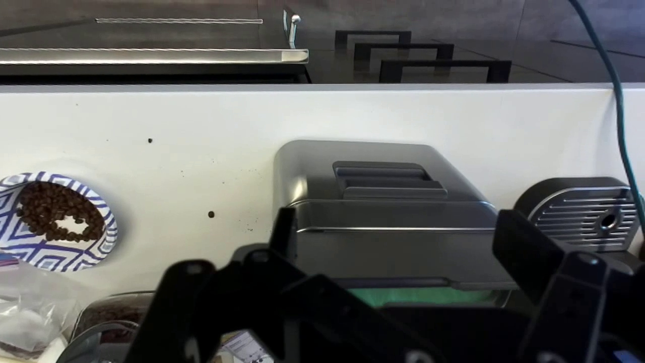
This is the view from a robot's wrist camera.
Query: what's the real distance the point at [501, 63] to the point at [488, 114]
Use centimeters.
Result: 14.9 centimeters
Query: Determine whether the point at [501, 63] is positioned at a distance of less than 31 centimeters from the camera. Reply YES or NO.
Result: NO
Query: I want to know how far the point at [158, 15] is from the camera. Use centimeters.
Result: 116.4 centimeters
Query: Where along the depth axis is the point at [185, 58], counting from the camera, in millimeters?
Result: 484 millimeters
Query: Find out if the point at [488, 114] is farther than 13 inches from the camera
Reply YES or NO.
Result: YES
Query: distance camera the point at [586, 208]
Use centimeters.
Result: 56.5 centimeters
